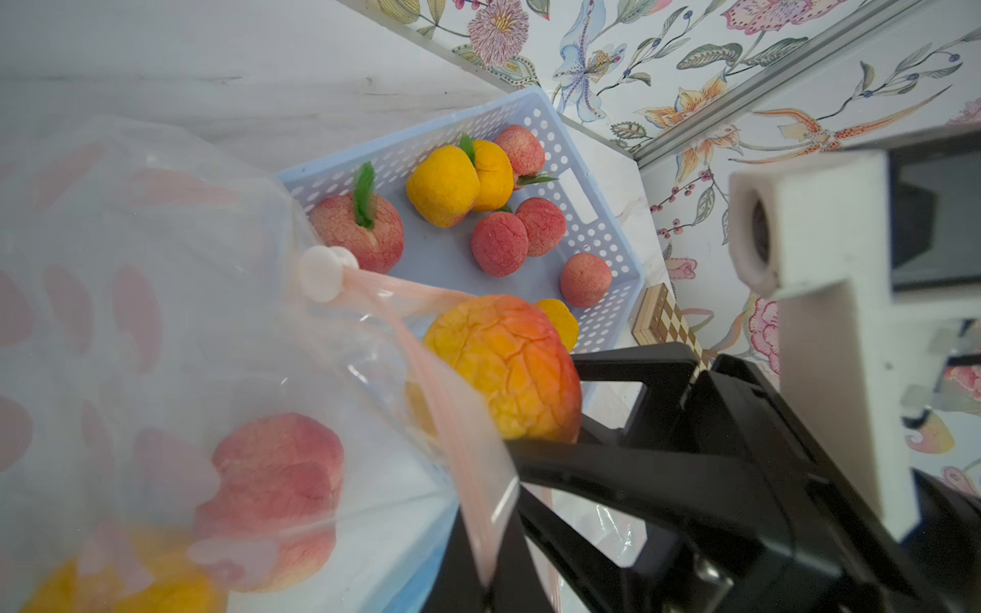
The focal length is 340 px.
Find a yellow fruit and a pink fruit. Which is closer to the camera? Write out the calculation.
Yellow fruit: at (444, 184), depth ≈ 28.6 cm
Pink fruit: at (543, 220), depth ≈ 36.6 cm
Compare the depths: 28.6 < 36.6
Closer to the camera: yellow fruit
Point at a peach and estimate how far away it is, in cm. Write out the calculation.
Location: (587, 277)
Edges: (562, 270), (606, 292)
Size in pixels = √((606 - 562)² + (292 - 270)²) = 49 px
Physical size ≈ 5.7 cm
Distance from the camera = focal length × physical size / size in pixels = 340 × 5.7 / 49 = 39.6 cm
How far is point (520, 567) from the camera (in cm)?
6.4
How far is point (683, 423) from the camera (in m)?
0.135
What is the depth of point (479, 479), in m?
0.084
